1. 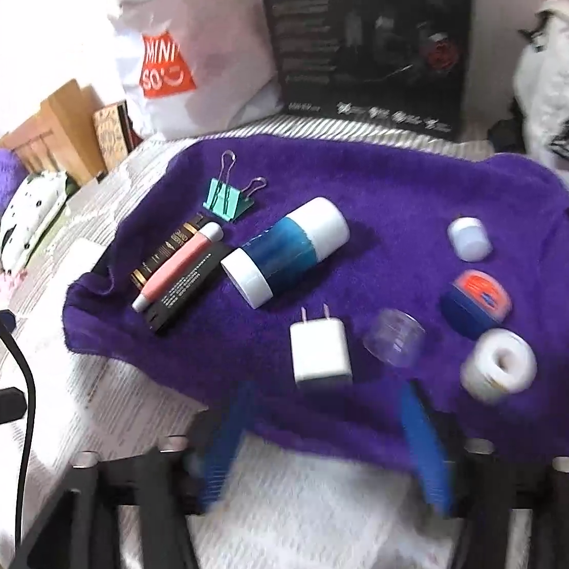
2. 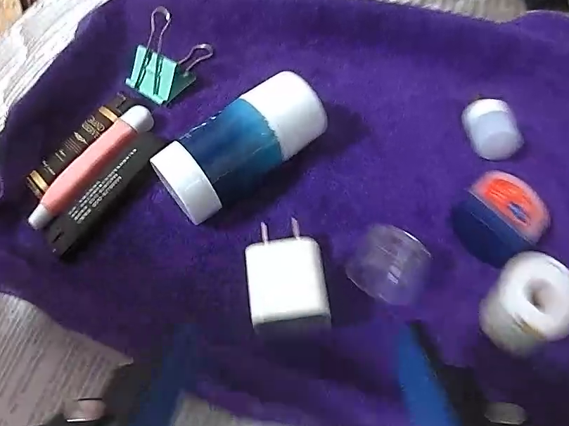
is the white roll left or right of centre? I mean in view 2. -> right
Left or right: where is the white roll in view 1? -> right
